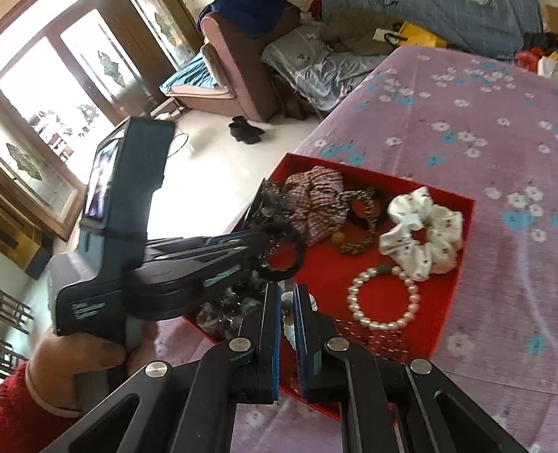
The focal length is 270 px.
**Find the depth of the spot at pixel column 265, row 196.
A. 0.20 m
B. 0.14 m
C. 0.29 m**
C

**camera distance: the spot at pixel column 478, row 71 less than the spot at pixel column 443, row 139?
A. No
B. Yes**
A

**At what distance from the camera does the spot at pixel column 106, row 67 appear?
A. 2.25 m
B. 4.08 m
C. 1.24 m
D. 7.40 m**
A

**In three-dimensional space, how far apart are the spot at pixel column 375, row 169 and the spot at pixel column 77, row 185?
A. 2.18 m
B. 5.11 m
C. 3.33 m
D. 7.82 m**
C

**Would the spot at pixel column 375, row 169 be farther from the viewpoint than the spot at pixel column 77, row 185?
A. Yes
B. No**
B

